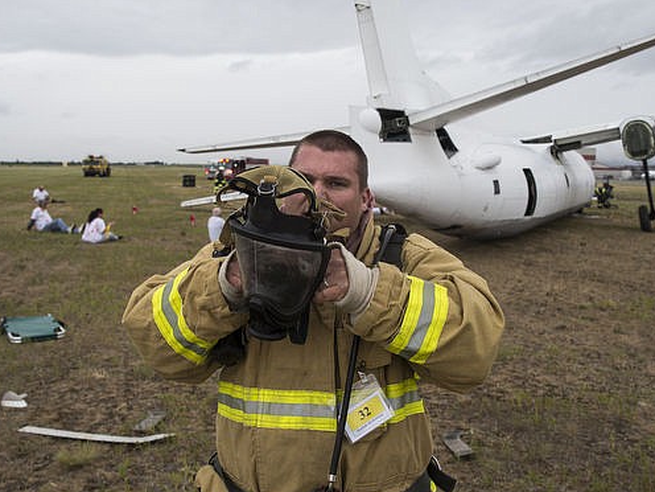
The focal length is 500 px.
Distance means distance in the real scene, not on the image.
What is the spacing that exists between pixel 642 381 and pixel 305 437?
5.26 m

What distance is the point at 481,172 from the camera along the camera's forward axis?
34.6ft

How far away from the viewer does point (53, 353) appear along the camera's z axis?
6.59m

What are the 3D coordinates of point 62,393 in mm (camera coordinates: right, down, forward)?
(-2833, 1581, 5556)

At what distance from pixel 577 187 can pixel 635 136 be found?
9.54 ft

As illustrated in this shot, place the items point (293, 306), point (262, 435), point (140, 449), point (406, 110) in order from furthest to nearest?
point (406, 110) > point (140, 449) > point (262, 435) > point (293, 306)

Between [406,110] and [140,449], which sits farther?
[406,110]

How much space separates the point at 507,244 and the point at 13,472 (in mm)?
12479

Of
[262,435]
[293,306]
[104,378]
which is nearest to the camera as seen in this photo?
[293,306]

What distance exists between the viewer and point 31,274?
11.0 meters

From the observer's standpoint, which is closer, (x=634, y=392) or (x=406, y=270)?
(x=406, y=270)

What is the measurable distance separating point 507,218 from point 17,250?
12.6 meters

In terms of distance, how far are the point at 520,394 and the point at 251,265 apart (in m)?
4.59

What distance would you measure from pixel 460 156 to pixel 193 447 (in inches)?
322

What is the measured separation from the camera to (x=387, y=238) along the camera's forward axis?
1995mm

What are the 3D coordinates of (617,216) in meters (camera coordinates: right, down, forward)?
(13.14, -1.35, 21.90)

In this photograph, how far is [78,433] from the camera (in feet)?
15.6

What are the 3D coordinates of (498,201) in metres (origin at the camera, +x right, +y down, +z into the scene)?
(3.91, -1.01, 11.19)

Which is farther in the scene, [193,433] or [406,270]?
[193,433]

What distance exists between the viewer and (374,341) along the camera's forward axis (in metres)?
1.68

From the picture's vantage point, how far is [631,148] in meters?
13.4

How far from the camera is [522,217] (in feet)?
41.0

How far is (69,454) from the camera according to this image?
437cm
